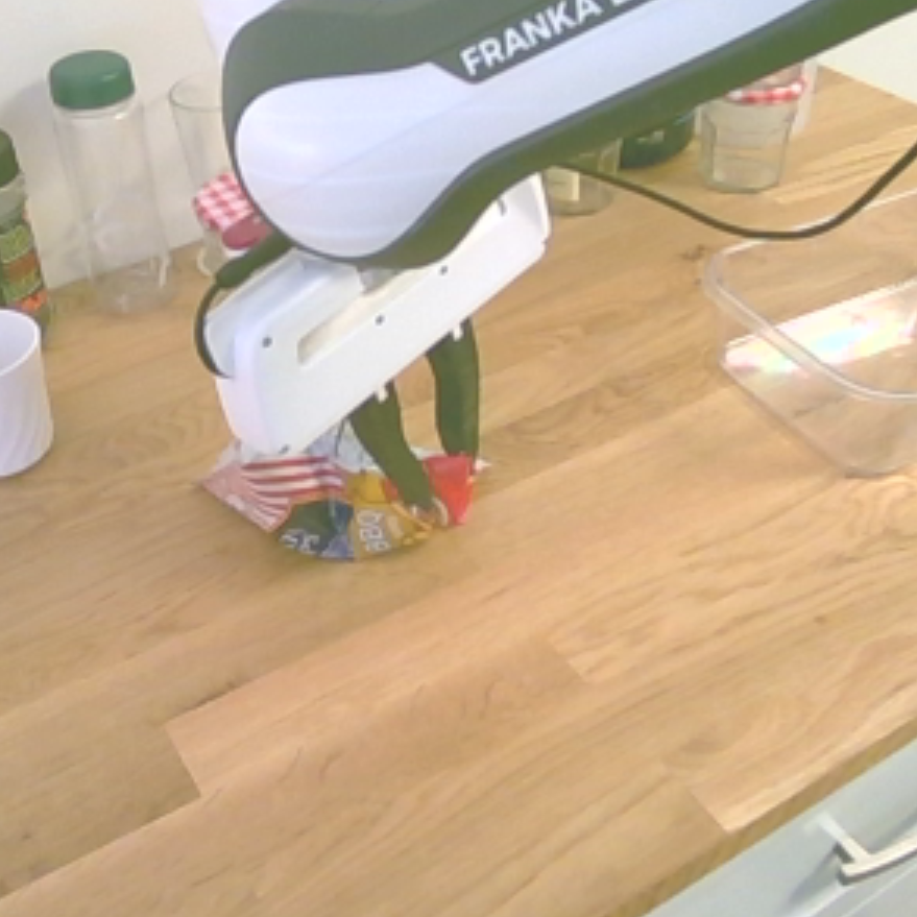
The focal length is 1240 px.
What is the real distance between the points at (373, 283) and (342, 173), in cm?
19.1
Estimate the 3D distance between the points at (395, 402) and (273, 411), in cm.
8.5
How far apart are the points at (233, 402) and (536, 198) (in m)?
0.188
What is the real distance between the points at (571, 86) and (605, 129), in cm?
1.6
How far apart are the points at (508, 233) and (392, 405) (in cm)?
10.4
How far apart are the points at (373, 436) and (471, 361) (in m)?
0.067
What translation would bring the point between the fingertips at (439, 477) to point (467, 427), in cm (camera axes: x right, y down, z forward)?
1.4, -2.8, -1.4
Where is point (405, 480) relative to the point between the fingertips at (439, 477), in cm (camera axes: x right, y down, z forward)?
-2.1, -0.1, -3.6
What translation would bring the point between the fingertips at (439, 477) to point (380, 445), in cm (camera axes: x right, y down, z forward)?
-3.4, -2.0, -5.0
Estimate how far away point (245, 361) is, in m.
0.537
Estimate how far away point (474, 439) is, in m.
0.666
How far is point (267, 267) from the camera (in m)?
0.543
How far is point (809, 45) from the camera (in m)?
0.311
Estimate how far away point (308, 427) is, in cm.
57.0
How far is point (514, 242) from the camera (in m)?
0.626
